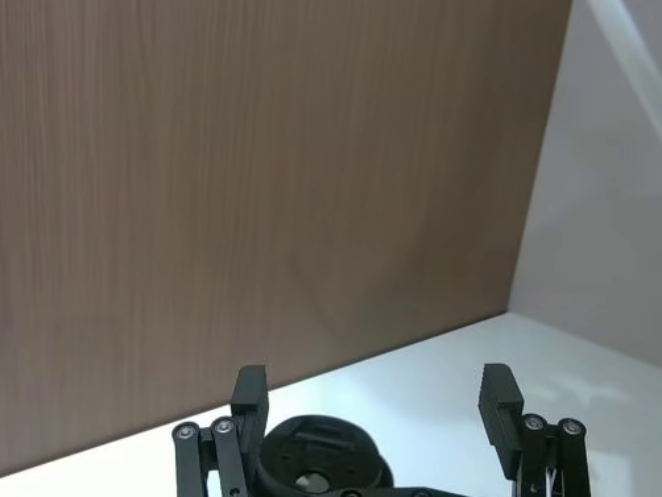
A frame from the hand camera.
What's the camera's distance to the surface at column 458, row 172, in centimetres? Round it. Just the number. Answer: 71
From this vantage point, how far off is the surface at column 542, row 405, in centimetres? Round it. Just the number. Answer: 61
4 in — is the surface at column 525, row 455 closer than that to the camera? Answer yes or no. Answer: no
